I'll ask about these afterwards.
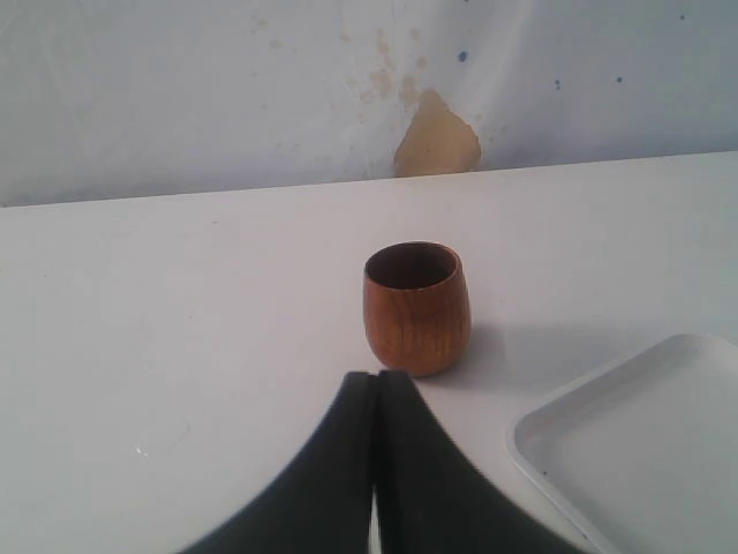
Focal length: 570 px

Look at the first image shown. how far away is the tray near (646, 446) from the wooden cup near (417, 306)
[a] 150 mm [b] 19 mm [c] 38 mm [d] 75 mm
a
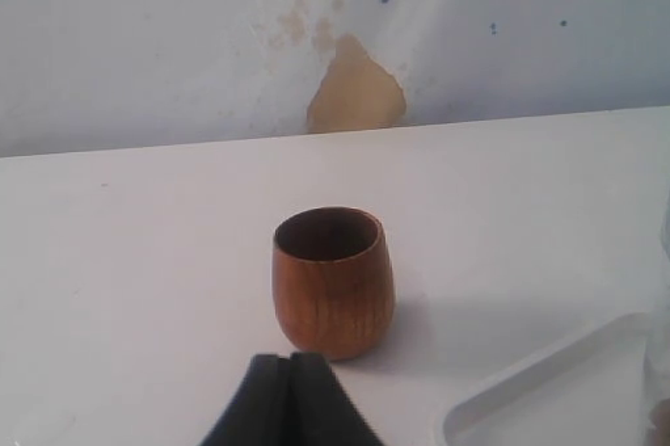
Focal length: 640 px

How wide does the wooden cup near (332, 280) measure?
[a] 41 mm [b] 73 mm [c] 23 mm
b
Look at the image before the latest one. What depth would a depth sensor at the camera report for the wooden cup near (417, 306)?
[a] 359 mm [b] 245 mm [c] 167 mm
a
